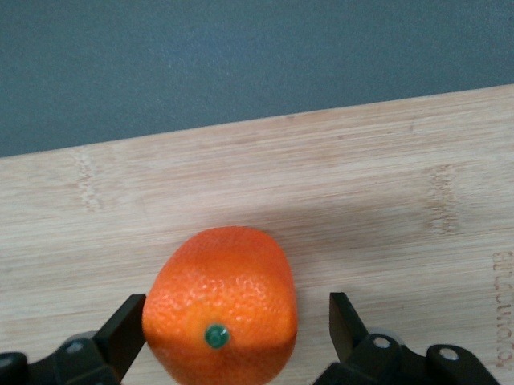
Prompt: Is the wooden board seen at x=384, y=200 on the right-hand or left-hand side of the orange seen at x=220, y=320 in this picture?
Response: right

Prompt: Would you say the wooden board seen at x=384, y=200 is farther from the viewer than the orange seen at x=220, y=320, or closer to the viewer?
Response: farther

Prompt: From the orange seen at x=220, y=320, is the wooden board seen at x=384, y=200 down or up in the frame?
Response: up

